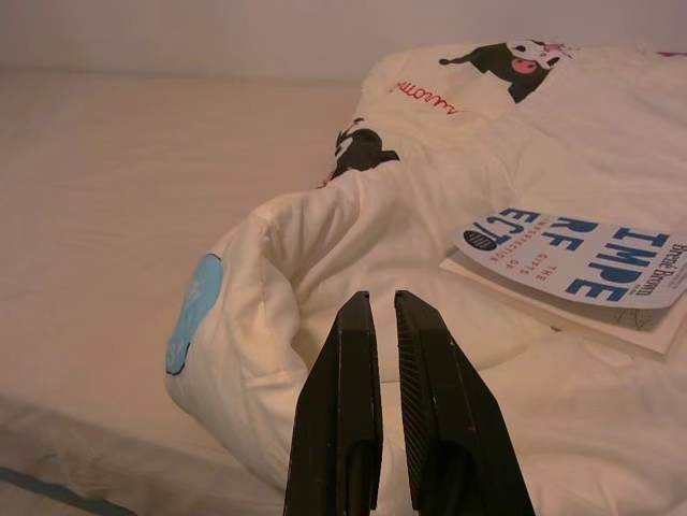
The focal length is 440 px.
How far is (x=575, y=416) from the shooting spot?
0.954 ft

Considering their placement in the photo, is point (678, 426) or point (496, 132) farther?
point (496, 132)

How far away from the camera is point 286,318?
261mm

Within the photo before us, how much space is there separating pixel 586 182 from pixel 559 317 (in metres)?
0.207

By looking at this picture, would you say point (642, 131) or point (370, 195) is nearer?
point (370, 195)

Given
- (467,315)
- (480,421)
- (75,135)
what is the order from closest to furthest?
(480,421)
(467,315)
(75,135)

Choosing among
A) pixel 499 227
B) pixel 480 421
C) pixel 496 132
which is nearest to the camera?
pixel 480 421

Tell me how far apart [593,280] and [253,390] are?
285mm

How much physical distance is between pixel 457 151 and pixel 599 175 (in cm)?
15.9

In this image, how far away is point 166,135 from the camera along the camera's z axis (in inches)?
33.05

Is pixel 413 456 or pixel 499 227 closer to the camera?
pixel 413 456

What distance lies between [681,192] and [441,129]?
0.309 meters

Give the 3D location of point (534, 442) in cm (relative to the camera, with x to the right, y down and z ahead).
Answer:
(12.5, 12.3, 28.0)

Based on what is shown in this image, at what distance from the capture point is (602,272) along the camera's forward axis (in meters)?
0.362

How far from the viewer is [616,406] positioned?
0.293m

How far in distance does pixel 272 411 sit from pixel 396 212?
23.4 cm

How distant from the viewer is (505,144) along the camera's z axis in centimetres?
54.7

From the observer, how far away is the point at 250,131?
32.21 inches

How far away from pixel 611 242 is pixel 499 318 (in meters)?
0.136

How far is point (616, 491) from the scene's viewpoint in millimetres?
255

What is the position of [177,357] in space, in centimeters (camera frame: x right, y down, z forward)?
(-10.2, 6.7, 27.5)

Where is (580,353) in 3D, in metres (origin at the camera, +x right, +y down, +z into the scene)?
(0.178, 0.075, 0.322)

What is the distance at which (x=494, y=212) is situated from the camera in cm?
48.6
